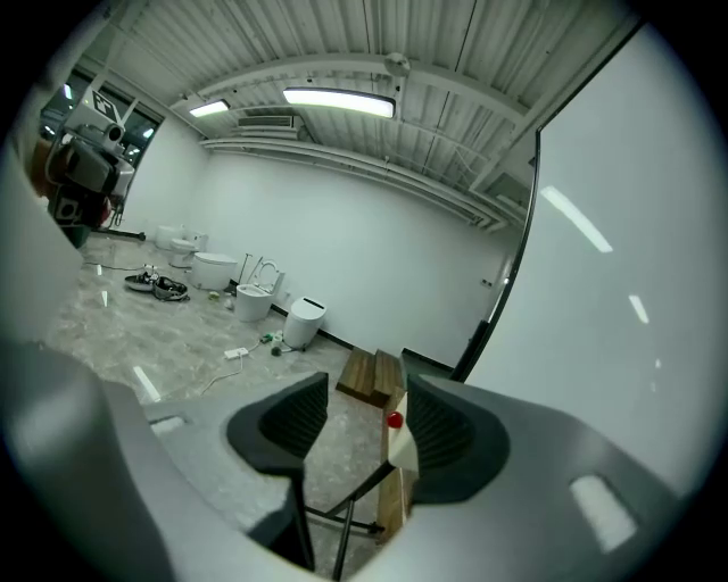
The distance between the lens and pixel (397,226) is 2.39 meters.
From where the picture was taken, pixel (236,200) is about 2.63 meters away.
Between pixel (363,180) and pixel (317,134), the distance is 1.08 meters.
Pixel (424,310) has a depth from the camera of 2.41 meters.
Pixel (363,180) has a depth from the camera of 2.40 meters.
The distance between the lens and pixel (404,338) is 2.47 meters.
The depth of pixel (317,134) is 2.12 meters.
